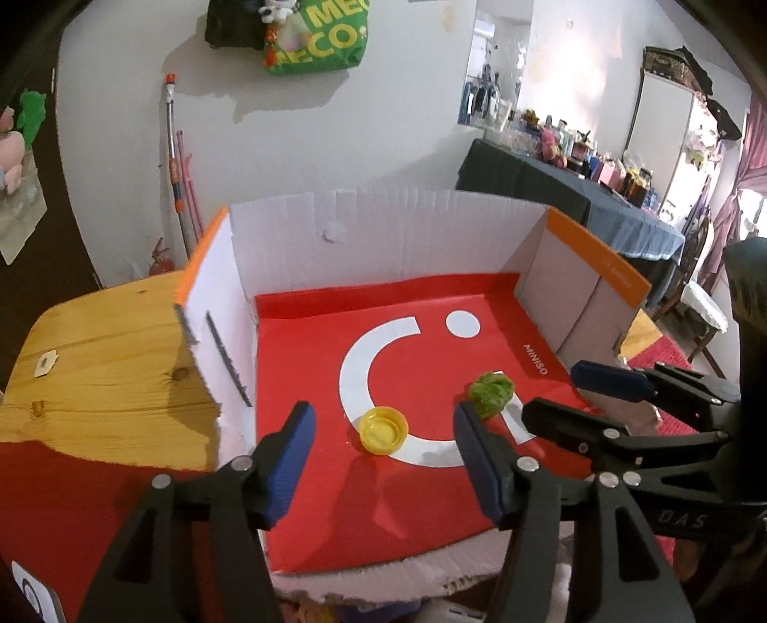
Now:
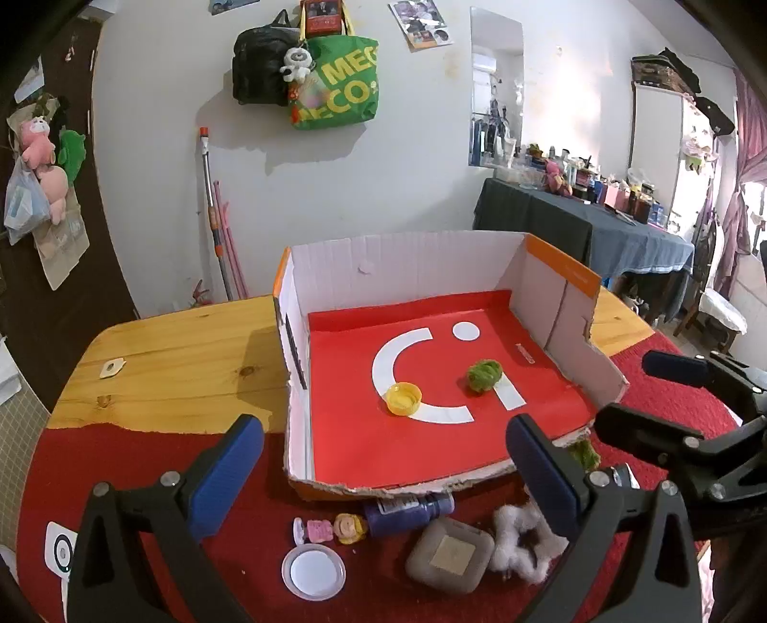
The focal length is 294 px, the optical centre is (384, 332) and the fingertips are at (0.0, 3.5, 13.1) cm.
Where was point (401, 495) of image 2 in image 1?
[387, 602]
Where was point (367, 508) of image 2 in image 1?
[339, 604]
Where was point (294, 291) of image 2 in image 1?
[233, 265]
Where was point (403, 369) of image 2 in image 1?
[381, 377]
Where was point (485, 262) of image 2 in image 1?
[492, 236]
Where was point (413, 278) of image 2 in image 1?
[398, 250]
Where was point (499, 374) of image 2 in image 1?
[510, 395]
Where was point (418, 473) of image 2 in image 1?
[402, 544]
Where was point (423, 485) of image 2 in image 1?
[411, 564]
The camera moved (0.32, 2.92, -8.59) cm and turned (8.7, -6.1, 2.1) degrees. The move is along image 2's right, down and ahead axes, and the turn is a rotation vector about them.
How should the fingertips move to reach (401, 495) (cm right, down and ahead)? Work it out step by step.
Same point in image 1: (387, 602)
Lens distortion: too large to triangulate
Depth ≈ 15.1 cm
Right of the camera ≈ 1.0 cm
Down from the camera ≈ 9.4 cm
Offset = (right, down, depth) - fingertips = (1.0, 9.4, 15.1) - (0.0, 3.5, 13.1) = (1.0, 5.9, 2.0) cm
Would closing now pinch that exact spot? no
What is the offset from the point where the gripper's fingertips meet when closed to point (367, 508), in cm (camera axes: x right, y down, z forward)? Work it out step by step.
Same point in image 1: (339, 604)
Lens distortion: too large to triangulate
Depth ≈ 16.0 cm
Right of the camera ≈ -1.0 cm
Down from the camera ≈ 11.0 cm
Offset = (right, down, depth) - fingertips = (-1.0, 11.0, 16.0) - (0.0, 3.5, 13.1) = (-1.0, 7.5, 2.9) cm
Would closing now pinch that exact spot? no
